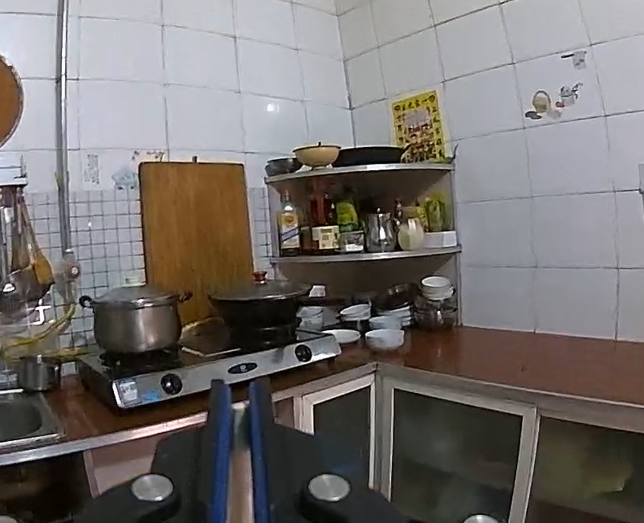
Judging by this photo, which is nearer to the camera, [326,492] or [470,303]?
[326,492]

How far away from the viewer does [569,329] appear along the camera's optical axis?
1.603 meters

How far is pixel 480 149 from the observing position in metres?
1.819

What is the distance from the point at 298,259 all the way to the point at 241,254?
0.718 feet

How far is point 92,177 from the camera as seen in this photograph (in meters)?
1.493

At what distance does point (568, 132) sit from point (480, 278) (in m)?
0.655

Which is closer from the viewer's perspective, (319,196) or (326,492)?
(326,492)

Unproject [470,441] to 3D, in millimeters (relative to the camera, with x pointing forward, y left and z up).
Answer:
(1307, -439, -503)

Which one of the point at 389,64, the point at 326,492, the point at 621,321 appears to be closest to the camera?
the point at 326,492

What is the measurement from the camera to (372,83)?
2185 mm

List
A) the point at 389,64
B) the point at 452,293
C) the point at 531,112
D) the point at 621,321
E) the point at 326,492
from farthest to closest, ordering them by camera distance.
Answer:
the point at 389,64
the point at 452,293
the point at 531,112
the point at 621,321
the point at 326,492

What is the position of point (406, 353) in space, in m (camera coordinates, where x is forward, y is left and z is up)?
(1.592, -0.282, -0.296)

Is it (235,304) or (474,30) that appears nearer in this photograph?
(235,304)

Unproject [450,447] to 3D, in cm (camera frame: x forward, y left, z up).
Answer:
(136.7, -39.8, -54.4)

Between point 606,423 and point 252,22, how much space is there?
6.366ft

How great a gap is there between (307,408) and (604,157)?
125.6 centimetres

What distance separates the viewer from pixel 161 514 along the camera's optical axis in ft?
0.239

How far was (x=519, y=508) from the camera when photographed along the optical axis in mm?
1154

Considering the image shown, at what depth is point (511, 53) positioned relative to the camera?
5.433 ft

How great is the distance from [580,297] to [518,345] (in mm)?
288

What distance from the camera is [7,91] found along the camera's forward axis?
1268mm

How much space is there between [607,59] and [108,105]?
1729mm

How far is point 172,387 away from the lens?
1.139m
